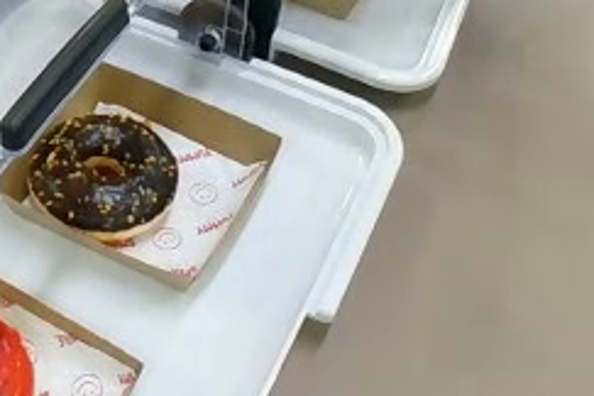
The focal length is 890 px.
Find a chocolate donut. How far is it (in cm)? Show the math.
Position in the image: (101, 172)
Edge pixels: (30, 178), (177, 178)
Size in the image = 177 − 30 = 147 px
Physical size ≈ 9.0 cm
Depth = focal length × physical size ÷ size in the image = 890 × 9.0 ÷ 147 = 54.5 cm
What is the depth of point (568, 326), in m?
0.551
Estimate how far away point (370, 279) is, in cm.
55.7
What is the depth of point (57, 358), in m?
0.482
